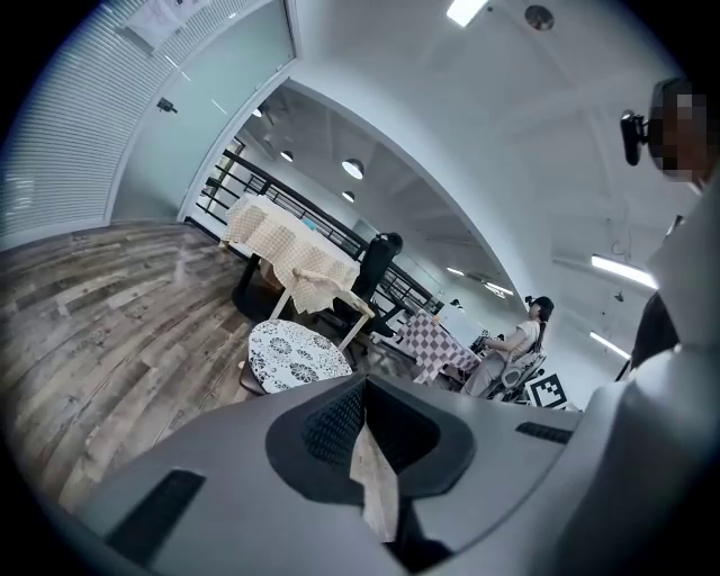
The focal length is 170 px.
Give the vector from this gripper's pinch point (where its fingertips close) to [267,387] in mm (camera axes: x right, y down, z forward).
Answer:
(-262, 211, 281)

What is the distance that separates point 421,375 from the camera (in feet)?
4.475

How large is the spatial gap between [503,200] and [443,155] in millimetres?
1300

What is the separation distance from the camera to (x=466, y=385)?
1313 millimetres

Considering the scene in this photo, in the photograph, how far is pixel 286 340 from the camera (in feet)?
1.970

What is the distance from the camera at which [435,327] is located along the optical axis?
1.507 metres

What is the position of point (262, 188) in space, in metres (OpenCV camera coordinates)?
(-1.172, -1.217, 1.687)

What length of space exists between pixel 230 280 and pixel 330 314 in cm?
118.1

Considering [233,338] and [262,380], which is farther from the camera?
[233,338]

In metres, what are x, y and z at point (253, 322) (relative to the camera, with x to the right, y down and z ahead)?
(-0.805, 0.241, 1.143)

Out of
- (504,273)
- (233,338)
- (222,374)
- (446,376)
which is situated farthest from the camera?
(446,376)

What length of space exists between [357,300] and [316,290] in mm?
330

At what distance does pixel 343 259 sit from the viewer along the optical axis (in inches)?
45.36

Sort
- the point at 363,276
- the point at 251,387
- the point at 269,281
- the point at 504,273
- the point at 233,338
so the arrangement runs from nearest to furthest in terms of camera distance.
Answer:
the point at 251,387
the point at 233,338
the point at 363,276
the point at 269,281
the point at 504,273

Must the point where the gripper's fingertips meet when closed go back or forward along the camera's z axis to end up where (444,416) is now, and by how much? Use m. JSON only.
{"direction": "back", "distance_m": 0.052}

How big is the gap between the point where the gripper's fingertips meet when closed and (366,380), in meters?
0.013

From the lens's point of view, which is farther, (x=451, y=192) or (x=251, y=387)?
(x=451, y=192)

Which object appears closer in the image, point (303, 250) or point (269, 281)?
point (303, 250)

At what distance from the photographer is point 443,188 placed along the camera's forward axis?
1924 mm

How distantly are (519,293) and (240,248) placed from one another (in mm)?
4684

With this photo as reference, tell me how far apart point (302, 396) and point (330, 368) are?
0.610m

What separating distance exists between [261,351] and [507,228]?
3.542 metres

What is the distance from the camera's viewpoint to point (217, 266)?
1.346 m

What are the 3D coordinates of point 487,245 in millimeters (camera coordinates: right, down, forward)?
(2013, -709, 2300)

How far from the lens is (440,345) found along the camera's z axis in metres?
1.359

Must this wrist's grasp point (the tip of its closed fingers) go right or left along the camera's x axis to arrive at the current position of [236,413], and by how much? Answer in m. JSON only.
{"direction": "left", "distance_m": 0.061}

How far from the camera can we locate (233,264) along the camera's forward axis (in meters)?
1.550
